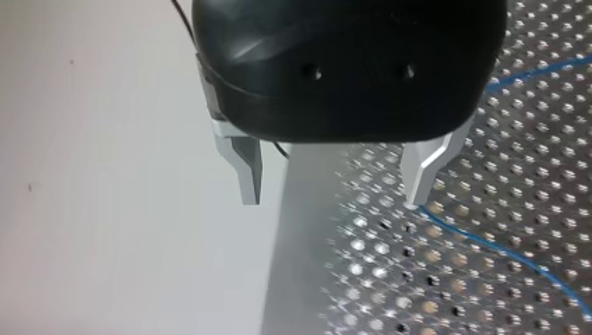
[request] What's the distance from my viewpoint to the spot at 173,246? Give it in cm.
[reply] 38.3 cm.
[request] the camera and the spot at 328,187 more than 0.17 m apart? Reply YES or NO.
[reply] YES.
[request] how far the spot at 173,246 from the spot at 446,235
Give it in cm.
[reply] 23.6 cm.
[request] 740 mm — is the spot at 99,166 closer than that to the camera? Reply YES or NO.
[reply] YES.
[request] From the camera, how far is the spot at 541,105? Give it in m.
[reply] 0.367 m.
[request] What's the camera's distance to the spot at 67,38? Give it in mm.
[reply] 469 mm.
